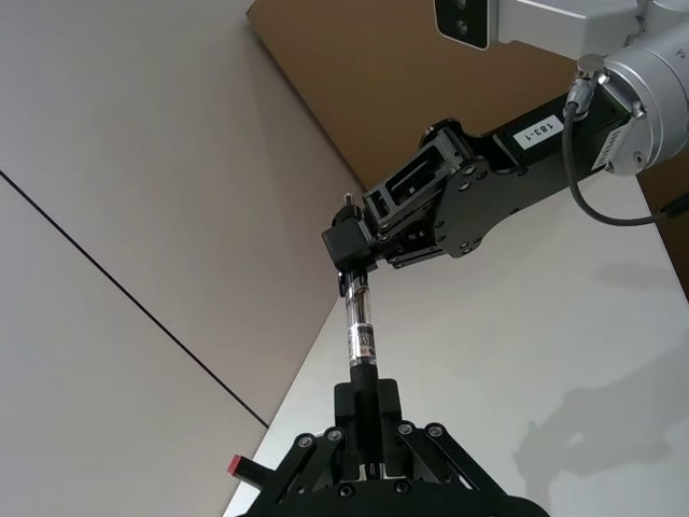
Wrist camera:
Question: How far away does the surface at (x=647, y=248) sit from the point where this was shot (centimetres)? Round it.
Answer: about 43 cm

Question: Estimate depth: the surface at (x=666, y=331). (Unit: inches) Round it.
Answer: about 13 in

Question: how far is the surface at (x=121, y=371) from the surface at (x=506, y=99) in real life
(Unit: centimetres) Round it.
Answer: about 69 cm

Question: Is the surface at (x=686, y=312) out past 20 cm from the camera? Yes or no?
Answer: yes

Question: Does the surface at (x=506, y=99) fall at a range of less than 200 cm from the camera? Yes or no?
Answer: yes

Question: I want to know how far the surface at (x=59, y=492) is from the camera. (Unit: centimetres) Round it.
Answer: about 42 cm

